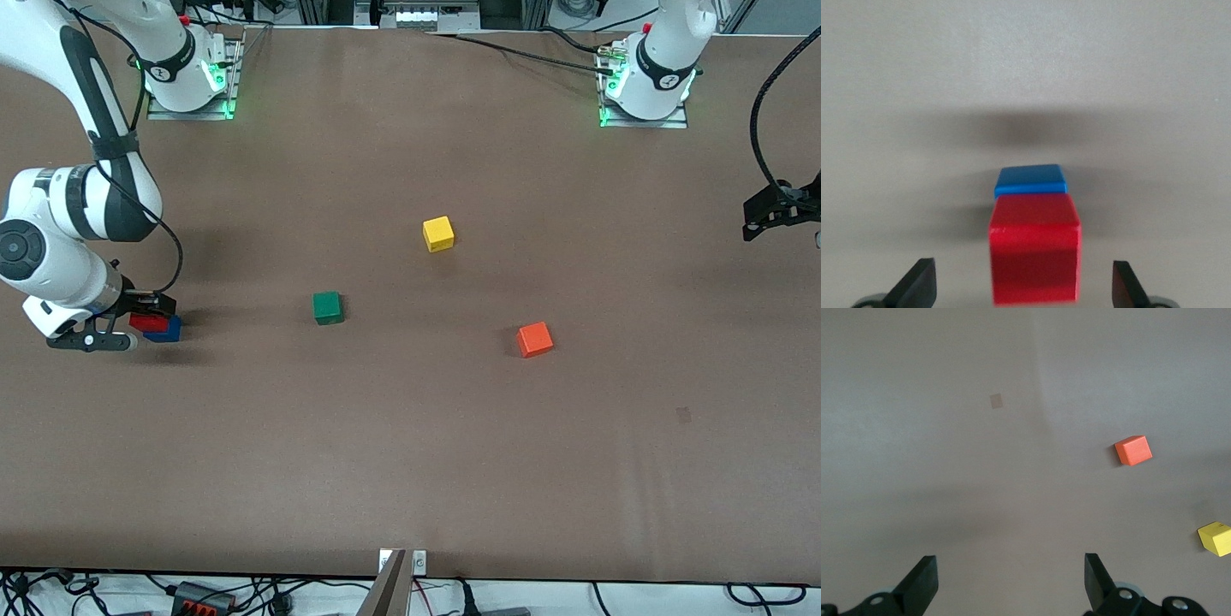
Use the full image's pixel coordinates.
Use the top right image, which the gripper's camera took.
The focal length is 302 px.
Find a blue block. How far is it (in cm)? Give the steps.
Location: (1031, 179)
Edge pixels: (996, 182), (1064, 177)
Apparent size = √((1064 - 996)² + (182 - 177)²) = 68 px
Physical size ≈ 4.9 cm
Distance from the camera = focal length × physical size / apparent size = 302 × 4.9 / 68 = 21.8 cm
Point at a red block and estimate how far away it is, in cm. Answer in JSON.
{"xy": [1035, 257], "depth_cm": 16.3}
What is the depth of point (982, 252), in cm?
26.5
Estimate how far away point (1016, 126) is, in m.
0.241
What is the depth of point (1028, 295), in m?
0.168
